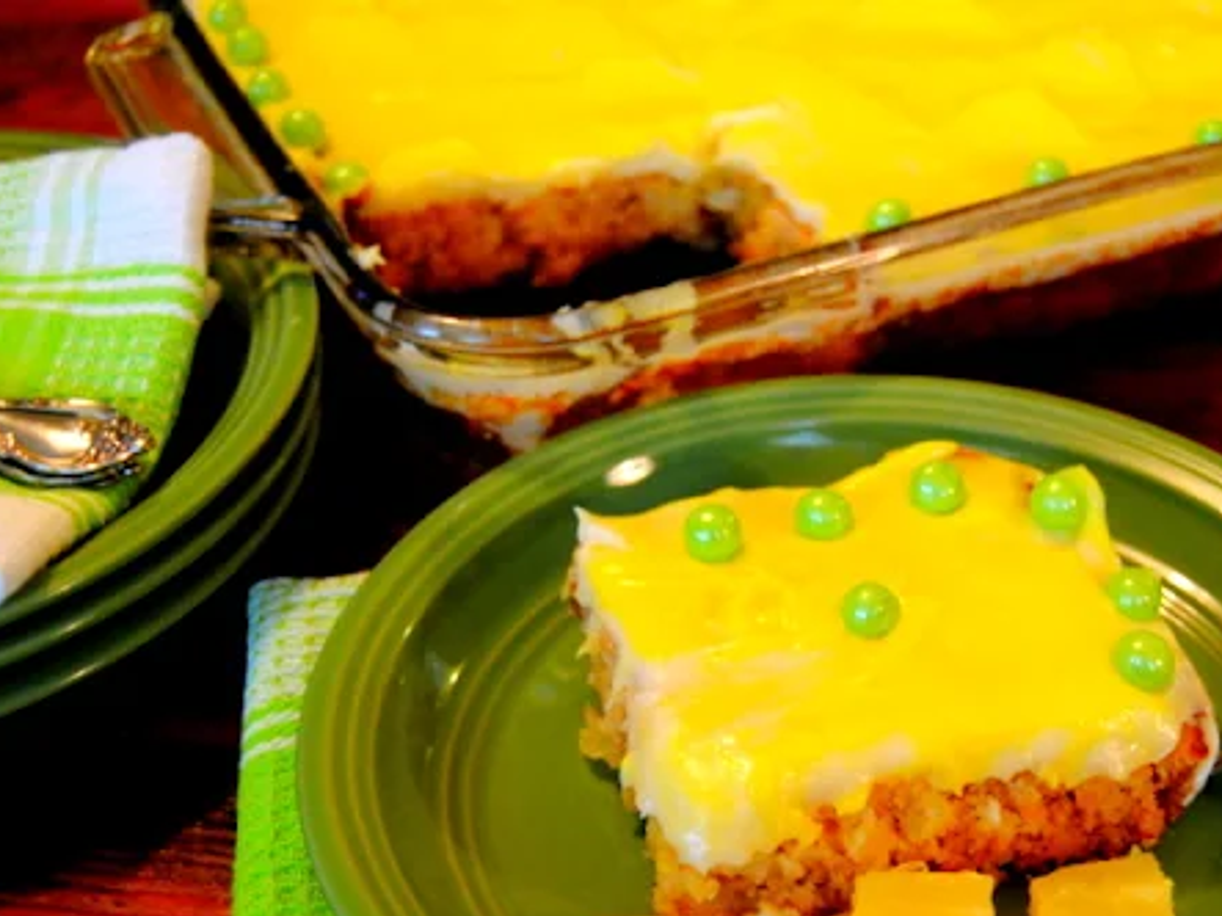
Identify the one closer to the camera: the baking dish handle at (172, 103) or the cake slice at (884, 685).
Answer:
cake slice
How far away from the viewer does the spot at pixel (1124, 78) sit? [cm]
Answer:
61.7
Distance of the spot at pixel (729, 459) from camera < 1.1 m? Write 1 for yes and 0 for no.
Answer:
1
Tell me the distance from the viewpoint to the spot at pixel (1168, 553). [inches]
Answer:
19.0
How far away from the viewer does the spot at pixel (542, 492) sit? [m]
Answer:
0.476
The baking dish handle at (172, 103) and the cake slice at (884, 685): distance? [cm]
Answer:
28.5
